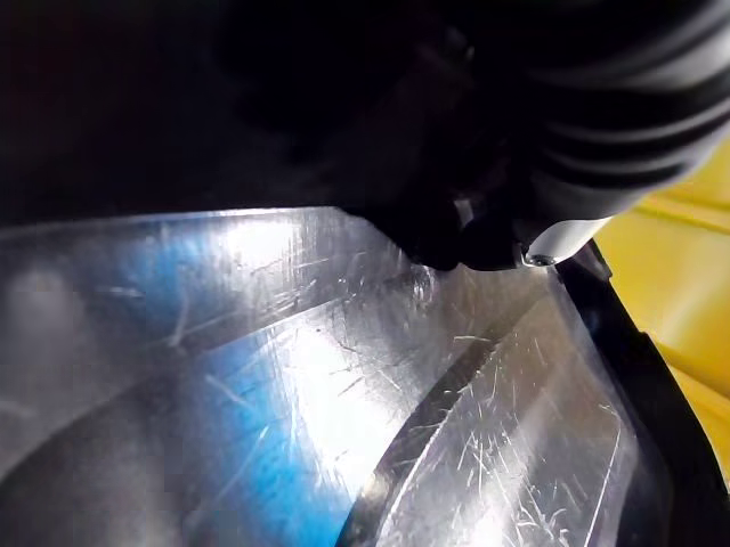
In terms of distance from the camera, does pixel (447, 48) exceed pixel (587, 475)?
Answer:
no
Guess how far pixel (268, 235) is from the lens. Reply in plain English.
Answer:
The distance between the camera and pixel (268, 235) comes out to 8.7 centimeters.
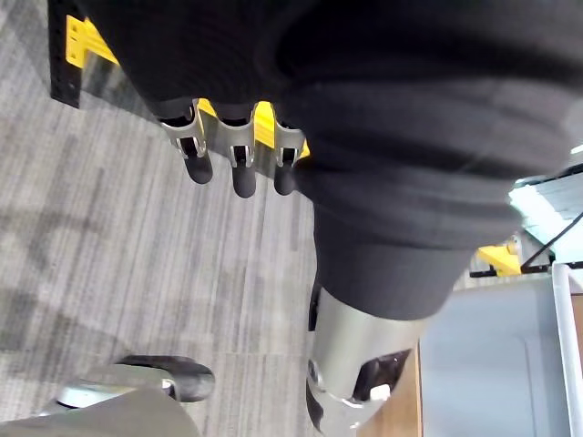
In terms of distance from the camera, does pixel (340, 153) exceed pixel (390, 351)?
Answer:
no
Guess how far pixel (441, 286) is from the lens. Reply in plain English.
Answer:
The distance between the camera and pixel (441, 286) comes out to 6.6 centimeters.
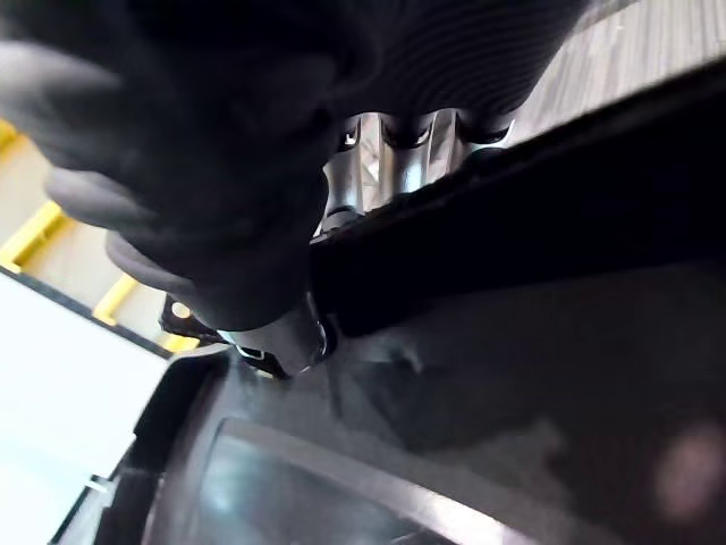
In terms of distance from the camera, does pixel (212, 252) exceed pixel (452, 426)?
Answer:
no
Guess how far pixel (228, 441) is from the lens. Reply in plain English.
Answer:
The distance between the camera and pixel (228, 441) comes out to 12.0 centimeters.
